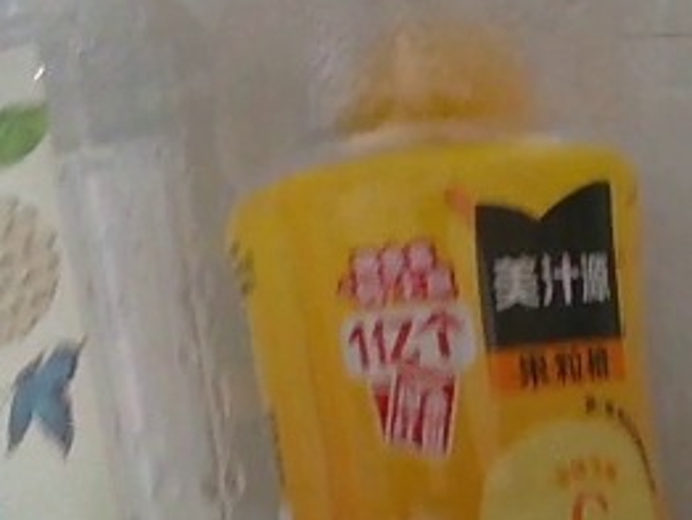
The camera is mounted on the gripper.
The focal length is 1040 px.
Checking: how far is the spot at pixel (252, 217) from my camera right now? Answer in cm.
14.7 cm
Give an estimate of the distance between the orange bottle @ (463, 444) and the spot at pixel (574, 125). Answer in cm.
8.1 cm
How far from the spot at pixel (529, 518) is the spot at pixel (252, 217)? Answer in cm.
5.5 cm
Which of these is closer to the viewer: the orange bottle @ (463, 444) or the spot at pixel (574, 125)?
the orange bottle @ (463, 444)
Find the distance between the spot at pixel (225, 32) and the camera. Answer in cm.
19.8 cm
What's the camera's distance to the spot at pixel (529, 518)? Answer in cm.
12.7 cm
Between the spot at pixel (225, 32) and the spot at pixel (532, 421), how far is it? Answer in cm.
10.5 cm
